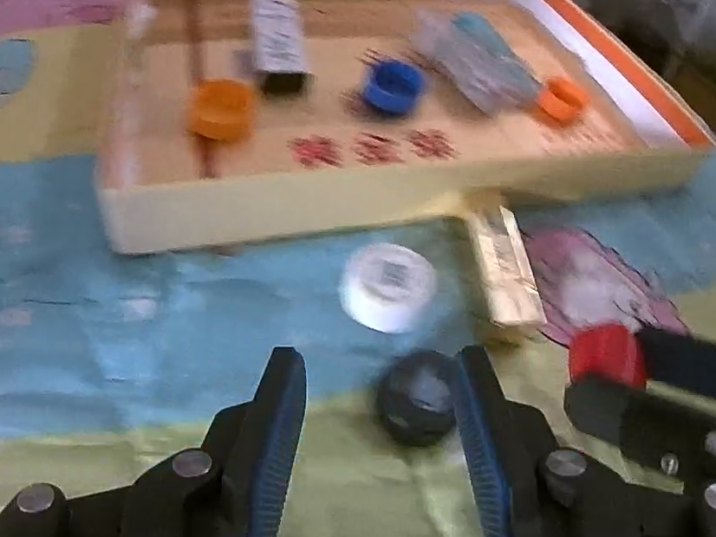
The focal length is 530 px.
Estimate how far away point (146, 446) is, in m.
0.132
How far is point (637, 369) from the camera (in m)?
0.145
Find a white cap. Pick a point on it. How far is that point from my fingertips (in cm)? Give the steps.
Where the fingertips would meet: pixel (381, 363), depth ~ 13.1 cm
White cap: pixel (387, 281), depth ~ 17.6 cm
Forward = object depth - fingertip depth = 17.6 - 13.1 = 4.5 cm
Right of the fingertips ~ 0.2 cm
Down from the fingertips ~ -1.6 cm
Total distance = sqrt(forward**2 + right**2 + down**2) = sqrt(4.5**2 + 0.2**2 + (-1.6)**2) = 4.8 cm
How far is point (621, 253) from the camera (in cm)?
22.3
